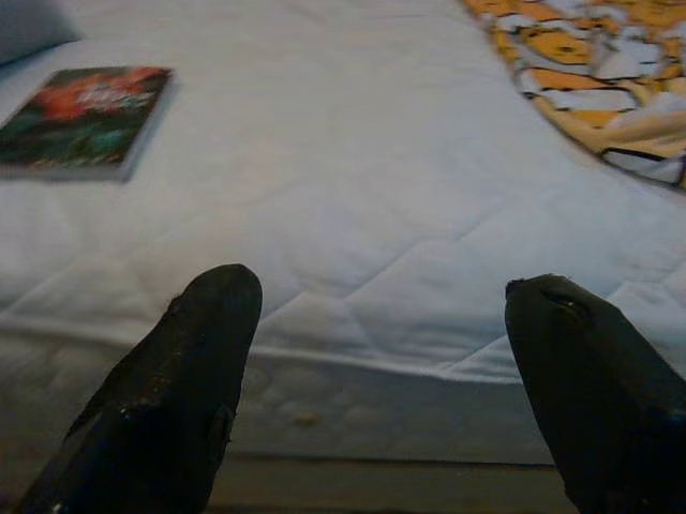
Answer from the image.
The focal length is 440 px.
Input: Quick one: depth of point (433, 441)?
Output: Point (433, 441) sits 19.9 inches from the camera.
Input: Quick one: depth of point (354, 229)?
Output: Point (354, 229) has a depth from the camera of 15.5 inches.
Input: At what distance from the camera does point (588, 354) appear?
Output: From where the picture was taken, point (588, 354) is about 2.7 inches away.
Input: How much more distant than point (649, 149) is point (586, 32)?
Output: In this image, point (586, 32) is behind point (649, 149) by roughly 10.3 inches.
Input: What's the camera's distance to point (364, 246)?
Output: Measured from the camera, point (364, 246) is 15.3 inches away.
